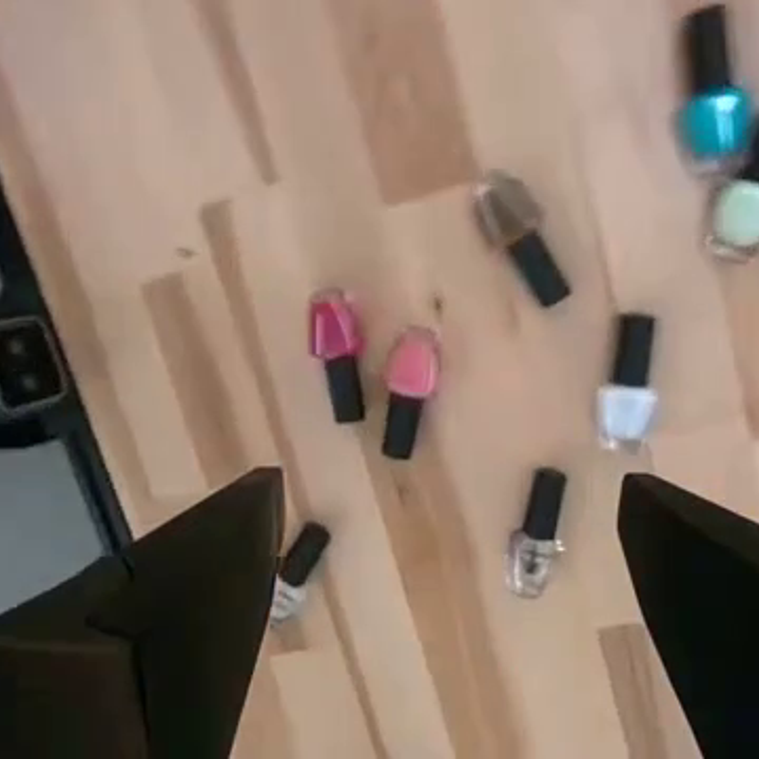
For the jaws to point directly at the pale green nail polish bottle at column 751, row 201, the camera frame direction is up.
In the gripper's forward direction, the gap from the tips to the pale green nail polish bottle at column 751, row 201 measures 7 inches.
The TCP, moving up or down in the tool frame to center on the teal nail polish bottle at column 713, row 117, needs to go 2 inches up.
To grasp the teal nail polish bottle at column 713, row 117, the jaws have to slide right.
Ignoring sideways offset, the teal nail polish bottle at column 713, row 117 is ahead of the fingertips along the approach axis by 8 inches.
